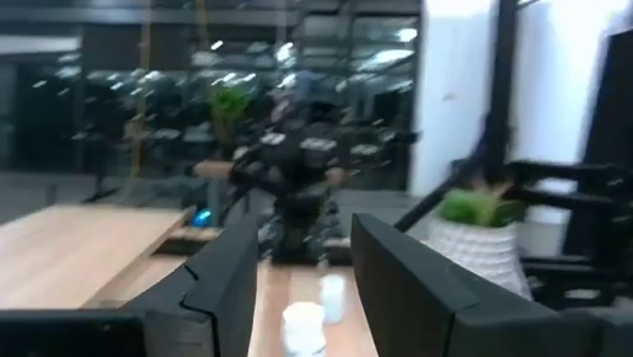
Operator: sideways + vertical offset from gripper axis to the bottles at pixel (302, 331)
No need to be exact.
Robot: 1 in right; 10 in down
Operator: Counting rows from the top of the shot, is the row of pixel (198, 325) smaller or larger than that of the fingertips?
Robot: larger
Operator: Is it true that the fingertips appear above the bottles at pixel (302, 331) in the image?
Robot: yes
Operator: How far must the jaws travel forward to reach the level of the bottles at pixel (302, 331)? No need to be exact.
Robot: 9 in
